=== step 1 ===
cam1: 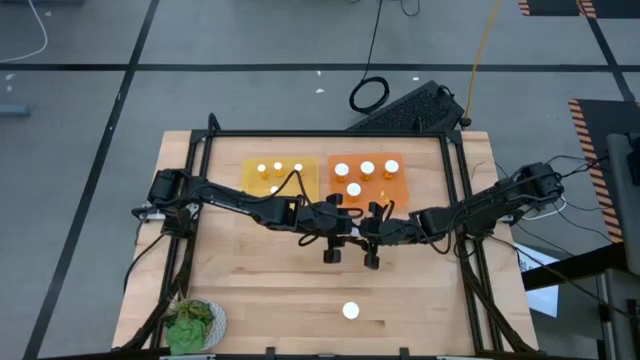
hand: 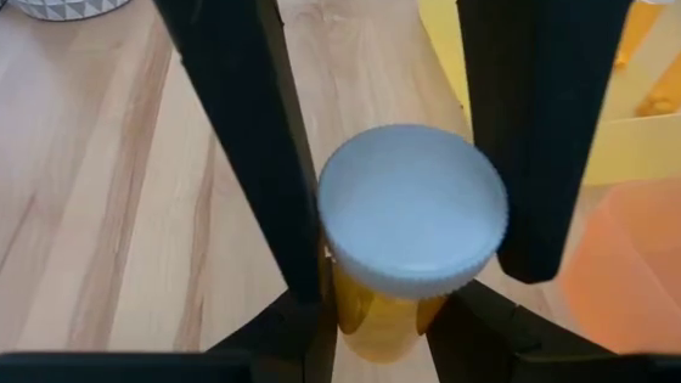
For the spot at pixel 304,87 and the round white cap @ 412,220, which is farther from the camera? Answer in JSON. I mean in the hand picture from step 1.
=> {"value": "spot at pixel 304,87"}
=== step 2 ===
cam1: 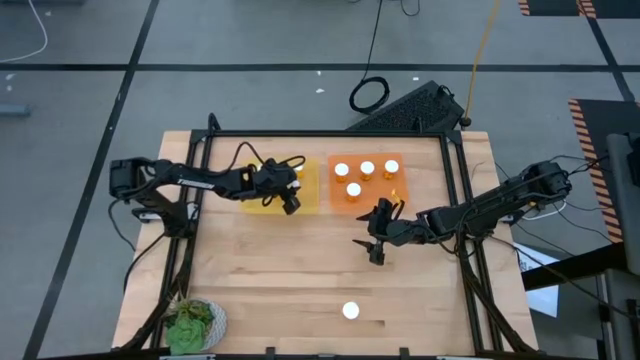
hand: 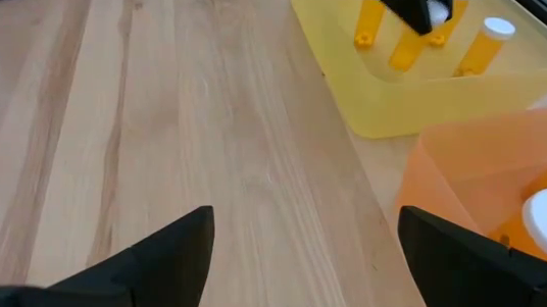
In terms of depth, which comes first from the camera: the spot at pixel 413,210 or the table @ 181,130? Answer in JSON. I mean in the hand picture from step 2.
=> {"value": "spot at pixel 413,210"}
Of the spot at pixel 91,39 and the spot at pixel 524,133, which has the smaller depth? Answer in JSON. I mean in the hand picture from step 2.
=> {"value": "spot at pixel 524,133"}
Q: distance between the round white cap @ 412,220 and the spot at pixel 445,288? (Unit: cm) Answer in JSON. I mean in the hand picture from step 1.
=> {"value_cm": 1.0}
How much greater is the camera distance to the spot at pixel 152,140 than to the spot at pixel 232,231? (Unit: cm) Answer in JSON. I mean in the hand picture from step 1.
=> {"value_cm": 4.7}
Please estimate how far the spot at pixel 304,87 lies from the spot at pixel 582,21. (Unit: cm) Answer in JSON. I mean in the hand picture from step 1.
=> {"value_cm": 29.0}
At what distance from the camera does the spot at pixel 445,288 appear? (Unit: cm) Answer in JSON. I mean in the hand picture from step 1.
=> {"value_cm": 5.3}
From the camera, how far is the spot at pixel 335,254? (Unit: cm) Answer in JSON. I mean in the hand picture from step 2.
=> {"value_cm": 21.7}
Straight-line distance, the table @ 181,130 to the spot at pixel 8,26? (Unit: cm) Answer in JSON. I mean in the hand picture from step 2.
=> {"value_cm": 24.3}
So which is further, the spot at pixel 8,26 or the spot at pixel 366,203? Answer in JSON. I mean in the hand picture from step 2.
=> {"value": "spot at pixel 8,26"}
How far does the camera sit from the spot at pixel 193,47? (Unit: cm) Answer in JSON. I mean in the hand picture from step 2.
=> {"value_cm": 34.5}
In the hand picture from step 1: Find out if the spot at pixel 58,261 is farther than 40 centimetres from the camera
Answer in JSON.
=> {"value": false}
